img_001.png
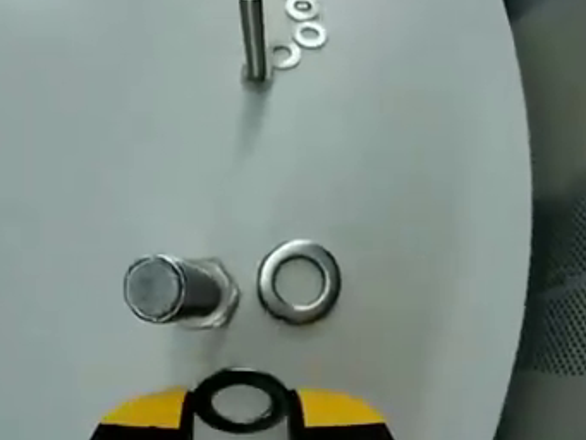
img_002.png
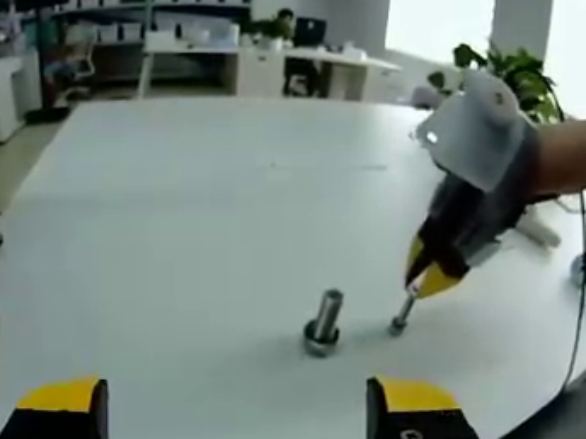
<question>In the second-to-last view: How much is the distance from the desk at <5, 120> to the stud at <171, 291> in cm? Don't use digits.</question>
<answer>Twenty centimetres</answer>
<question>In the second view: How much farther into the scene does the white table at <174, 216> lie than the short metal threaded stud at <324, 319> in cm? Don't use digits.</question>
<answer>Nineteen centimetres</answer>
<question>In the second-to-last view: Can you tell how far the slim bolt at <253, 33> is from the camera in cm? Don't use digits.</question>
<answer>Fourteen centimetres</answer>
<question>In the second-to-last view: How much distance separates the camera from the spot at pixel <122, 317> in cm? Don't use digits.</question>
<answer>Sixteen centimetres</answer>
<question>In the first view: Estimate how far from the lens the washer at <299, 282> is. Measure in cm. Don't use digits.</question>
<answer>Sixteen centimetres</answer>
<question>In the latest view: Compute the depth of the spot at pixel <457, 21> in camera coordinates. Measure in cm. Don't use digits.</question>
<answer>Two hundred ninety-six centimetres</answer>
